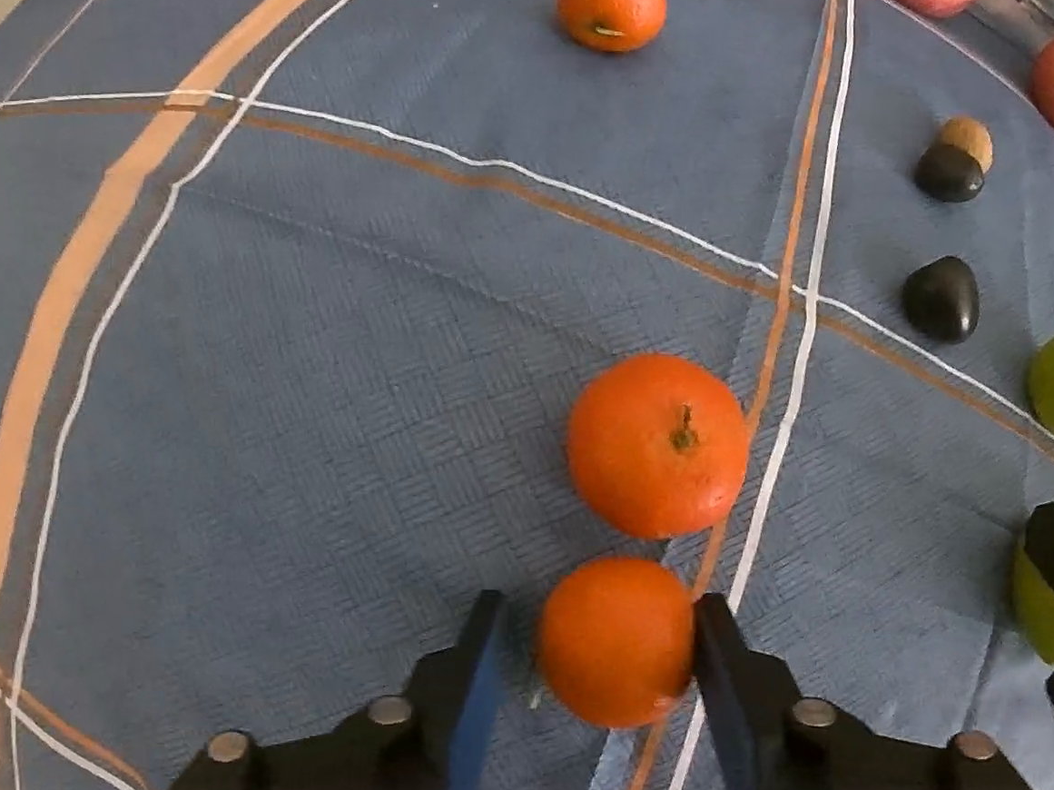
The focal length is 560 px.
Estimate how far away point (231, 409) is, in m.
0.122
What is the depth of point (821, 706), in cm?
7.5
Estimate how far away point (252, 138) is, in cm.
13.5
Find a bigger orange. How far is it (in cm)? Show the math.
Position in the image: (656, 445)
Edges: (640, 538), (673, 355)
Apparent size = √((673 − 640)² + (538 − 355)²) = 186 px
Real size ≈ 3.9 cm
Distance from the camera = focal length × real size ÷ apparent size = 560 × 3.9 ÷ 186 = 11.7 cm
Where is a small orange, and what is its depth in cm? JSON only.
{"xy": [614, 641], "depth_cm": 10.2}
